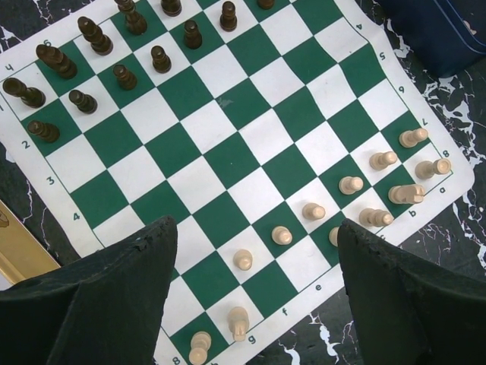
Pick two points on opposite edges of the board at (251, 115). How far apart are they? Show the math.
Actual span ~ 33.5 cm
Edges: (71, 242), (378, 28)
Span in pixels = sqrt((378 - 71)**2 + (242 - 28)**2) = 374 px
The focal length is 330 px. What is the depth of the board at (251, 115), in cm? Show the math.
Depth = focal length * actual span / span in pixels = 330 * 33.5 / 374 = 29.6 cm
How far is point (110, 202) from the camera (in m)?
0.28
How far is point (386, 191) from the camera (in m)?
0.30
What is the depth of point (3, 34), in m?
0.28
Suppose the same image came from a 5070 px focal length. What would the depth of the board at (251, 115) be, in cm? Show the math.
Depth = focal length * actual span / span in pixels = 5070 * 33.5 / 374 = 454.1 cm
